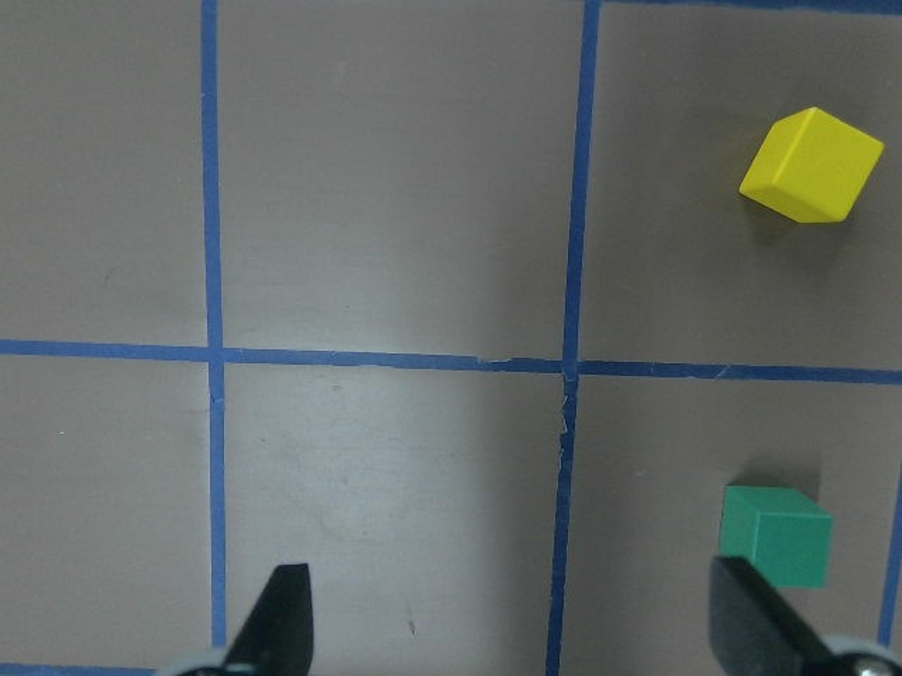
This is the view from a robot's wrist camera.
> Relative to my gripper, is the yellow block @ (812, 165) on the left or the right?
right
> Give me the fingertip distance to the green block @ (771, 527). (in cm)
about 31.8 cm
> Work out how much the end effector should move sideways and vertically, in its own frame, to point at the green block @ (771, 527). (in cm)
18.5 cm to the right, 8.8 cm down
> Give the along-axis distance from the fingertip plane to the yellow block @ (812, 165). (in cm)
about 23.8 cm
